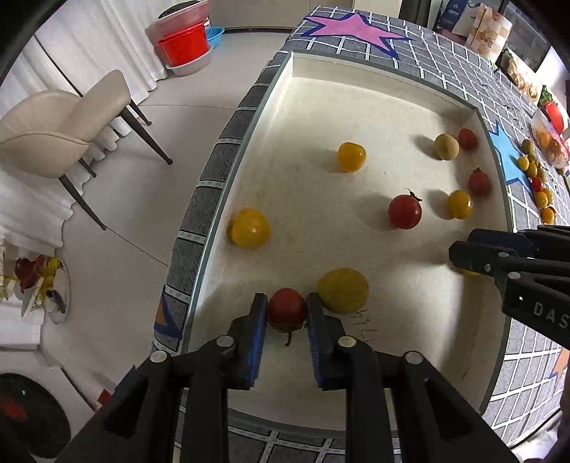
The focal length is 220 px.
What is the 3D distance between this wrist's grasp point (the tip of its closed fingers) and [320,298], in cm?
2.2

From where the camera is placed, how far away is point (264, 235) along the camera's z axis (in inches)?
5.22

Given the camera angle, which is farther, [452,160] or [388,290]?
[452,160]

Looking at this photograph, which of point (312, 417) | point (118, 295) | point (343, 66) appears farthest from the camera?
point (118, 295)

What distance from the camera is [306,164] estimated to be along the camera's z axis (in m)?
0.155

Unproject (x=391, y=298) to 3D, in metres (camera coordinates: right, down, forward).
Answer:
(0.067, 0.036, 0.128)

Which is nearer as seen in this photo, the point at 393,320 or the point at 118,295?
the point at 393,320

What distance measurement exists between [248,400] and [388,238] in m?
0.142

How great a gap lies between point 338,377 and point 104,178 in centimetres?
135.4

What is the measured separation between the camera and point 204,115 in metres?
0.895

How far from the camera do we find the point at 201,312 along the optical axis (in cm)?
11.3

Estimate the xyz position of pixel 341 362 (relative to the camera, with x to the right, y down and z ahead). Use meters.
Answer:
(0.020, 0.045, 0.072)

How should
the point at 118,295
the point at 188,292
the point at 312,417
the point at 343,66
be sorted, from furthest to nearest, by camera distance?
1. the point at 118,295
2. the point at 343,66
3. the point at 188,292
4. the point at 312,417

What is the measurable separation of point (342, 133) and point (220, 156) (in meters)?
0.103

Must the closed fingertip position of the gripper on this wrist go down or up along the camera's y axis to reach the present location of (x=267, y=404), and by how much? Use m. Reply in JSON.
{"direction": "down", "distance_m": 0.069}

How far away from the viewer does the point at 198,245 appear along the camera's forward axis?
0.147 metres

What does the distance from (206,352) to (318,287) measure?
0.071m

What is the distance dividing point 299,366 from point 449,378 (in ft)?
0.398

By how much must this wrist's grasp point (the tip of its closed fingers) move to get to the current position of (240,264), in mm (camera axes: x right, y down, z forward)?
(-30, -22, 8)

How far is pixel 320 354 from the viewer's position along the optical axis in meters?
0.076

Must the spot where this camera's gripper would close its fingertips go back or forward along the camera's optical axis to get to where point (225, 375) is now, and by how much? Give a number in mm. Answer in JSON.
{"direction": "back", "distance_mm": 65}

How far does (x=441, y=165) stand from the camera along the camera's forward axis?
152 mm

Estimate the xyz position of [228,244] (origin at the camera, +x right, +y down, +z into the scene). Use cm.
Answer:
(-3.6, 0.0, 13.2)

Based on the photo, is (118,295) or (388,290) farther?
(118,295)

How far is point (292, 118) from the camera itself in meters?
0.169

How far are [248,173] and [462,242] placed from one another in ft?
0.507

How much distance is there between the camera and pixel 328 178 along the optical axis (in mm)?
151
